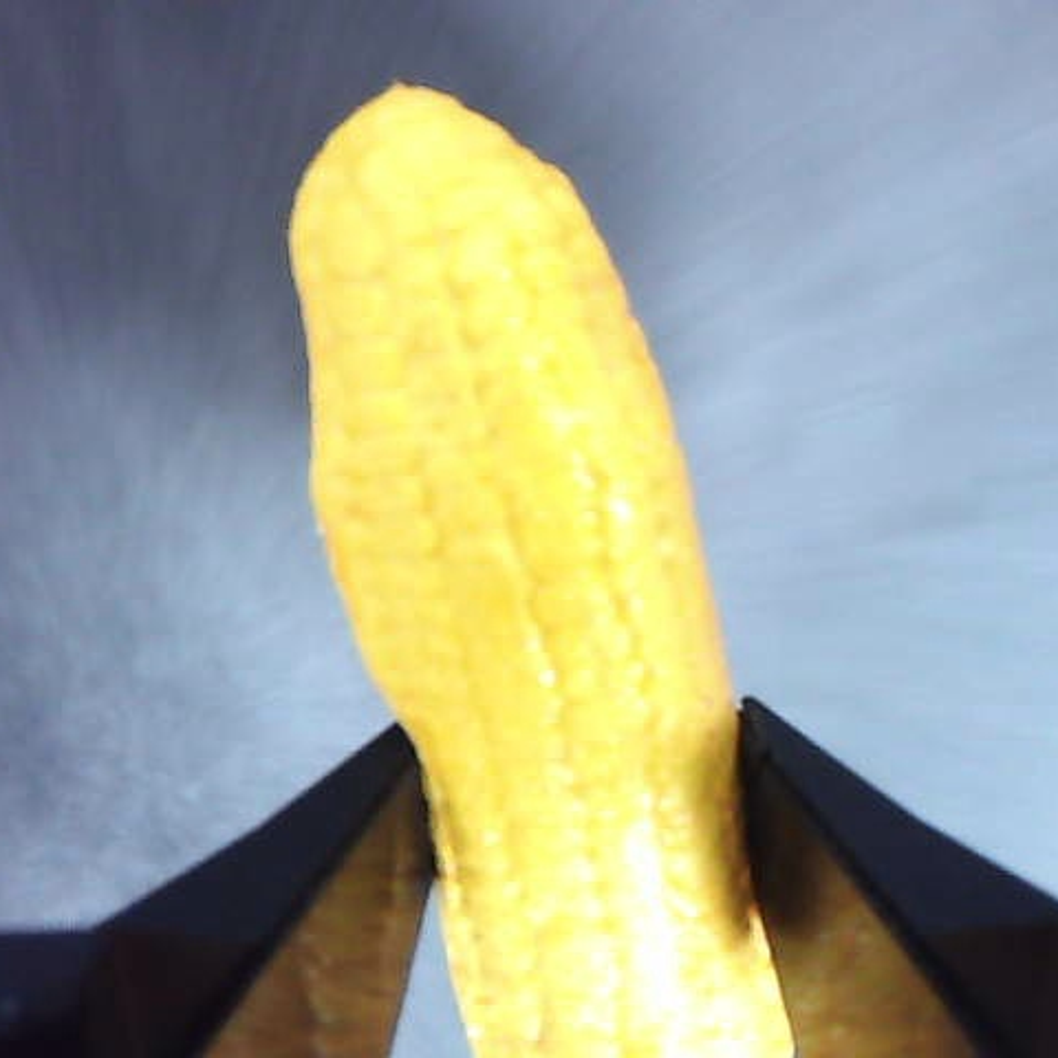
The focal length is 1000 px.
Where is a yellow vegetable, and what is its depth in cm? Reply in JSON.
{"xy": [501, 494], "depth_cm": 10.8}
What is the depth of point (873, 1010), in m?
0.098
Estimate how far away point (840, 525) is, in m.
0.216
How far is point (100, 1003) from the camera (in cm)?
7.8
